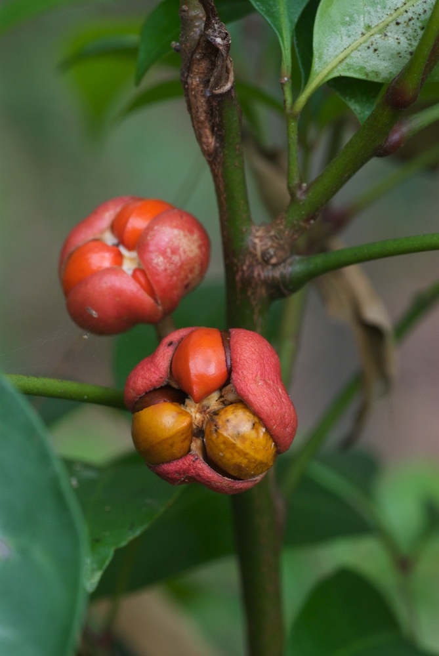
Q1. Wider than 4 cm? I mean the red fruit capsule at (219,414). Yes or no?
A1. no

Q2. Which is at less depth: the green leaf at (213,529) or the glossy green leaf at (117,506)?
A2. glossy green leaf

